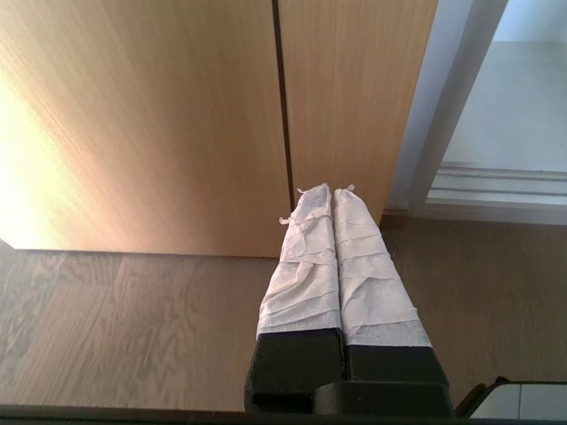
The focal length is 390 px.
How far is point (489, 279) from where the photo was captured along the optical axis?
778 mm

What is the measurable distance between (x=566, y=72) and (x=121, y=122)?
1.12m

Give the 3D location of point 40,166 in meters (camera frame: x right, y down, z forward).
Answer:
(-0.386, -0.073, 0.616)

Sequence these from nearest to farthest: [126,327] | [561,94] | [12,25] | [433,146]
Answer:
[12,25]
[433,146]
[126,327]
[561,94]

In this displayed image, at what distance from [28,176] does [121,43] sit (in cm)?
35.2

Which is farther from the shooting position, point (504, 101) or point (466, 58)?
point (504, 101)

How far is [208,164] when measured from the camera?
57.9 cm

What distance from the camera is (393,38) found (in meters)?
0.40

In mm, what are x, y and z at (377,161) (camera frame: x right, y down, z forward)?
(136, -73, 550)

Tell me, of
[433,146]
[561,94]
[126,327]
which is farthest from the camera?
[561,94]

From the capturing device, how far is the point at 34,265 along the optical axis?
0.86 metres

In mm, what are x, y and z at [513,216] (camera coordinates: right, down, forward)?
(508, 9, 830)

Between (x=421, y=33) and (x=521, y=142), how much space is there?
2.117 feet

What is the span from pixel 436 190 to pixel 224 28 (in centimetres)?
59.9

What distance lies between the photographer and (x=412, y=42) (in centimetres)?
39.6

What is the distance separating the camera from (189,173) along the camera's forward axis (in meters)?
0.60

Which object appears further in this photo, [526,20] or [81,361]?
[526,20]

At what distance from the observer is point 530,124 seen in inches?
35.84

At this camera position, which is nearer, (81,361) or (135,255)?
(81,361)

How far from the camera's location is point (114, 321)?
0.78 meters

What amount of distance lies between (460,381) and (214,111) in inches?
24.47

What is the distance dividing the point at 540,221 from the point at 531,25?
0.58 m

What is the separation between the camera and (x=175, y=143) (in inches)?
21.47
